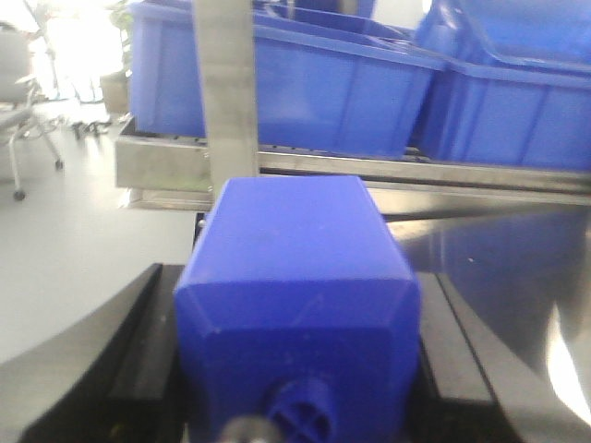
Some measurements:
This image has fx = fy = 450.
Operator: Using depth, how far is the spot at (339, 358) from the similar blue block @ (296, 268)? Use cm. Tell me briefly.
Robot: About 1.6cm.
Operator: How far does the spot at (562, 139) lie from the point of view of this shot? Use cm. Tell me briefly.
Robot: Somewhere near 73.2cm.
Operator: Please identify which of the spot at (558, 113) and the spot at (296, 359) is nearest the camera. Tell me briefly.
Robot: That's the spot at (296, 359).
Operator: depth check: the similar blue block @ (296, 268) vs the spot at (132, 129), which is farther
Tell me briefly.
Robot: That's the spot at (132, 129).
